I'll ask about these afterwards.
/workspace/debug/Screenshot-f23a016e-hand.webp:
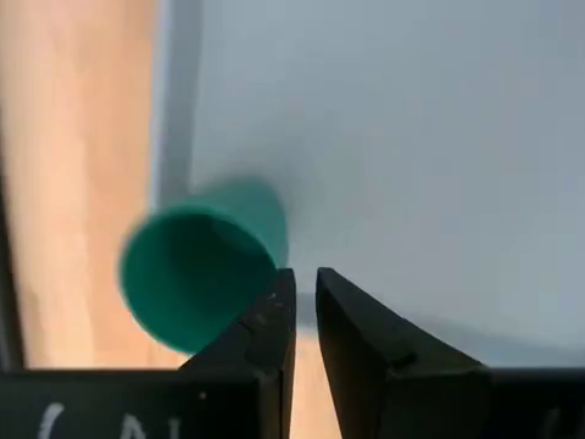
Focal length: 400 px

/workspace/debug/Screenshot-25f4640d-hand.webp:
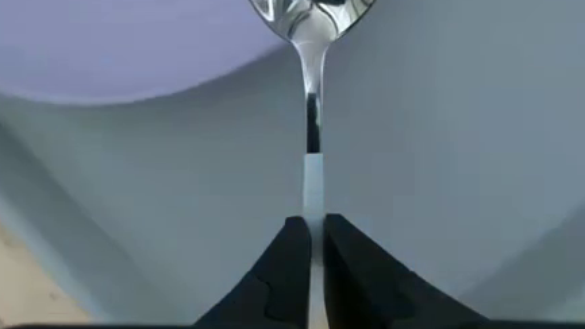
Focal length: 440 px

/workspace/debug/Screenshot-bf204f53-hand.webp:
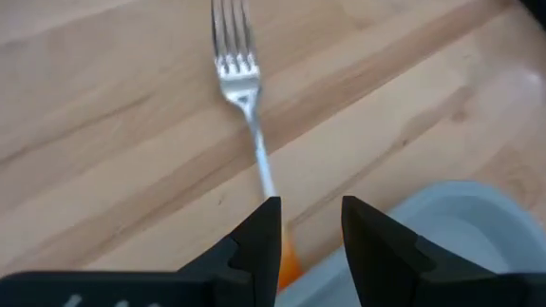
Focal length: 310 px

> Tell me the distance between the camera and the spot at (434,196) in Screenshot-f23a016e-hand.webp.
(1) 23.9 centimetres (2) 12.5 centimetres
(1) 23.9 centimetres
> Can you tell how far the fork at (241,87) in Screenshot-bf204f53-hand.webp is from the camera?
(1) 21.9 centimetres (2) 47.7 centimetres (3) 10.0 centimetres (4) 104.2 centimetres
(1) 21.9 centimetres
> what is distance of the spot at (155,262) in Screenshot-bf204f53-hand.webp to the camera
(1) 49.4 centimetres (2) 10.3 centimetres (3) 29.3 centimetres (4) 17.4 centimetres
(4) 17.4 centimetres
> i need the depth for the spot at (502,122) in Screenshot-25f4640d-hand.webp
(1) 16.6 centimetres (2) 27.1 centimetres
(1) 16.6 centimetres
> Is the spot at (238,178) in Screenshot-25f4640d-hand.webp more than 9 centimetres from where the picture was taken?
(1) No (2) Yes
(2) Yes
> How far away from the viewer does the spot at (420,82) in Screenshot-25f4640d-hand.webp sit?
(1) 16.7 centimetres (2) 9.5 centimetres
(1) 16.7 centimetres
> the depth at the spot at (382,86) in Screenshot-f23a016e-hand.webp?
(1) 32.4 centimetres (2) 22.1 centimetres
(2) 22.1 centimetres
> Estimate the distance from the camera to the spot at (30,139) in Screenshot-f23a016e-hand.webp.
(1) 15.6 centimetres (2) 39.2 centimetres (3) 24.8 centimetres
(3) 24.8 centimetres
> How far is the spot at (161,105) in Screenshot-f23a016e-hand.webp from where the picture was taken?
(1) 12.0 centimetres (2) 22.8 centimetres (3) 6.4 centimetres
(2) 22.8 centimetres
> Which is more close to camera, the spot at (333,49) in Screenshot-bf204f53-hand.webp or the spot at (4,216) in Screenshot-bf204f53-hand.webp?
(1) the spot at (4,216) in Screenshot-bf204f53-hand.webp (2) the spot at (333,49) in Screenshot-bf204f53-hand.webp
(1) the spot at (4,216) in Screenshot-bf204f53-hand.webp
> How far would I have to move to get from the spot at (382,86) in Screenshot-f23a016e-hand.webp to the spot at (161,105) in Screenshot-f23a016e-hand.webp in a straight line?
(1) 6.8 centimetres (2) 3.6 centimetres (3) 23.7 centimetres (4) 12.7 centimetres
(4) 12.7 centimetres
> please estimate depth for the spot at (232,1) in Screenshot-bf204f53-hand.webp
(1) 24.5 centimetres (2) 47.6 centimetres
(1) 24.5 centimetres
